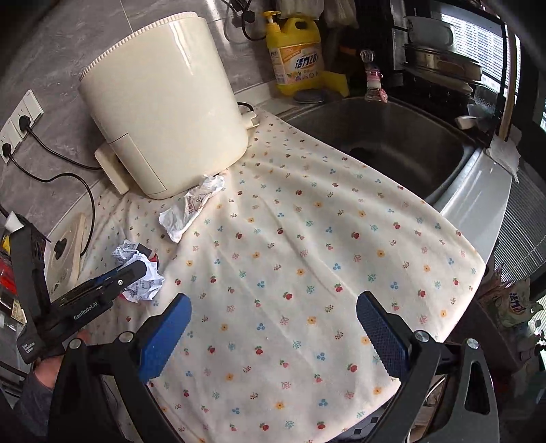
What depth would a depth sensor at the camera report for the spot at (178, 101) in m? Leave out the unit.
0.198

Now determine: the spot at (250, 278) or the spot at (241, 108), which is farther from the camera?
spot at (241, 108)

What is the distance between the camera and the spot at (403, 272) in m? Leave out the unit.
0.163

